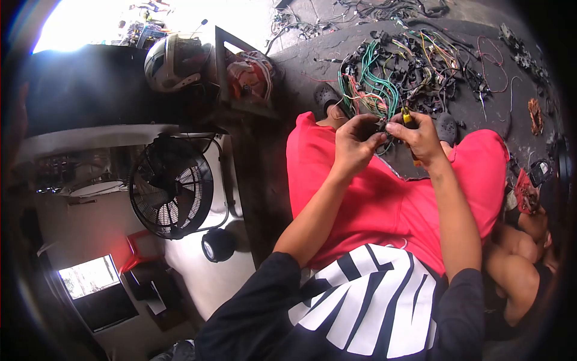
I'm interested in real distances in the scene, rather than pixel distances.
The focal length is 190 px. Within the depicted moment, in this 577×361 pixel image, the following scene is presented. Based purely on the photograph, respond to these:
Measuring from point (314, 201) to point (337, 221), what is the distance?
0.217ft

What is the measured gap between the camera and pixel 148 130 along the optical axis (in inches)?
30.33

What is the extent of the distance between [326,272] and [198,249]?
4.645 feet

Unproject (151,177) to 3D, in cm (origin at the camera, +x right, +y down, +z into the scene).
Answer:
(-81.0, -2.1, 89.4)

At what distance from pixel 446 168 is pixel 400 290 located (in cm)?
20.8

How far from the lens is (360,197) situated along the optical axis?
35.5 centimetres

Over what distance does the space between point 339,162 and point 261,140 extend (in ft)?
2.61

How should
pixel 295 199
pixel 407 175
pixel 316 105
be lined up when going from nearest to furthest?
1. pixel 295 199
2. pixel 407 175
3. pixel 316 105

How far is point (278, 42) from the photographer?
137.5cm

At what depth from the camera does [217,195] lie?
1.17 metres

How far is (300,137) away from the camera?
0.43 meters

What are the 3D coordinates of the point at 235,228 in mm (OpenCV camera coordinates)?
(-334, 301, 1141)

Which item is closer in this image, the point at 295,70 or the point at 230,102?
the point at 230,102

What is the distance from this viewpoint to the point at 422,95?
60.5cm

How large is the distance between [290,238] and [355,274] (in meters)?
0.15

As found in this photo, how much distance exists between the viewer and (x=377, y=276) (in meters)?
0.25

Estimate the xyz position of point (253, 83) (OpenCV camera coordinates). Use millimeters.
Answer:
(-154, -452, 764)

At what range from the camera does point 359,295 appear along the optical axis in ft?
0.73

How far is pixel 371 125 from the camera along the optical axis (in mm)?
296

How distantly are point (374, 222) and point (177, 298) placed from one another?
9.899ft

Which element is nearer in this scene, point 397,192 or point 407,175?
point 397,192

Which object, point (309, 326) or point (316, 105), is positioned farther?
point (316, 105)

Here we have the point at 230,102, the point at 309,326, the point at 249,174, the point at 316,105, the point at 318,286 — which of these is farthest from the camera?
the point at 249,174
